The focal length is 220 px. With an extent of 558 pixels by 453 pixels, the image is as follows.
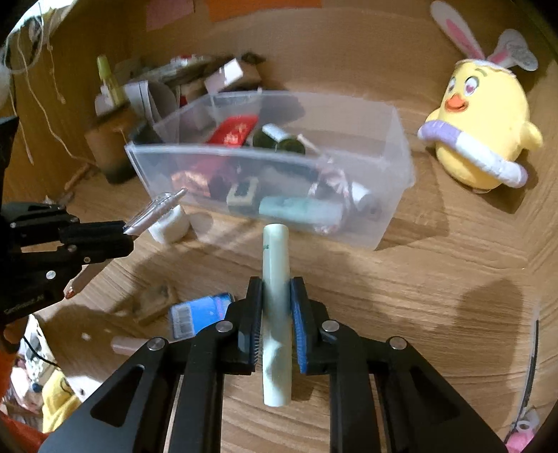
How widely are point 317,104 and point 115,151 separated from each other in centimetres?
28.7

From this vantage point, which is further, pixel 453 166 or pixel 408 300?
pixel 453 166

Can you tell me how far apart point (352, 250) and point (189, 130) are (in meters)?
0.247

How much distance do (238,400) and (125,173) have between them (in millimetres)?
332

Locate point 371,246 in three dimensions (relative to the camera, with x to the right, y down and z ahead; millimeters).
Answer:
(75, 16, 165)

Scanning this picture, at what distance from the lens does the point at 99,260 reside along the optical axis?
0.112m

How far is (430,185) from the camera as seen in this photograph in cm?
21.8

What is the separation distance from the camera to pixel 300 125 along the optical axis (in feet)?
0.878

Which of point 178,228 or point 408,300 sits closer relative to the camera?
point 408,300

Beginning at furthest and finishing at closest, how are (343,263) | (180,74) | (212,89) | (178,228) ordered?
(212,89) > (180,74) > (178,228) > (343,263)

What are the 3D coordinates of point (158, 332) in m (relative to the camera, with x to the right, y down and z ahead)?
(-0.090, 0.079, 0.132)

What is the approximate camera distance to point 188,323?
0.130m

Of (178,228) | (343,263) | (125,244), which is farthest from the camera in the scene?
(178,228)

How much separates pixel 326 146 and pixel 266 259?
0.694 ft

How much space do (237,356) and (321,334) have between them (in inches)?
1.26

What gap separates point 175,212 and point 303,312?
14.9 cm

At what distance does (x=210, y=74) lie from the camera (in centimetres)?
28.5

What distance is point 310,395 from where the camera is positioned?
101mm

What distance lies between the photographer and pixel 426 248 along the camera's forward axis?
0.532ft

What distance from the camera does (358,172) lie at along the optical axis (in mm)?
119

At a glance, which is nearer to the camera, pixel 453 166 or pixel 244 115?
pixel 453 166

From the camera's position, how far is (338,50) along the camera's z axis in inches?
10.11

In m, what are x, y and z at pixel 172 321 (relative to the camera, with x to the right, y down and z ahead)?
(-0.074, 0.066, 0.131)
